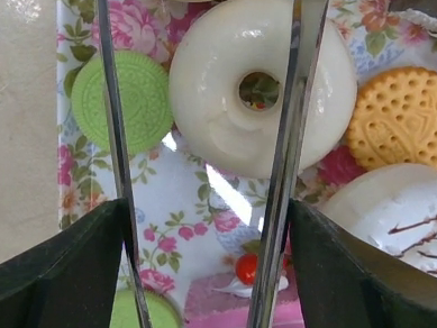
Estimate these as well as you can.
the white donut at pixel (209, 95)/the floral tray at pixel (179, 213) farther from lens = the floral tray
distance camera to the spot at pixel (201, 35) = 15.4 centimeters
Euclidean distance the spot at pixel (326, 267) to the floral tray at pixel (179, 213) = 11.6 centimeters
depth at the spot at pixel (326, 267) = 10.5 centimeters
the spot at pixel (318, 257) distance to camera = 11.2 centimeters
deeper of the spot at pixel (54, 191) and the spot at pixel (98, 273) = the spot at pixel (54, 191)
the spot at pixel (12, 86) camera distance = 20.0 centimeters
Distance (the white donut at pixel (209, 95), the spot at pixel (363, 117)) = 6.4 centimeters
